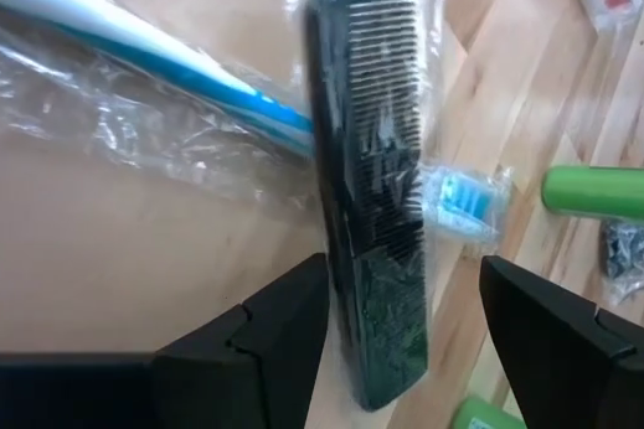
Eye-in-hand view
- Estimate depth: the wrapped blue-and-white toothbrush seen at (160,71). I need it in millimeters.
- about 72 mm
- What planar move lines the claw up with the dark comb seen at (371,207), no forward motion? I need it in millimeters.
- left by 11 mm, up by 24 mm
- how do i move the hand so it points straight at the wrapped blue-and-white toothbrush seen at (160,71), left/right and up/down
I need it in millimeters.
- left by 49 mm, up by 54 mm
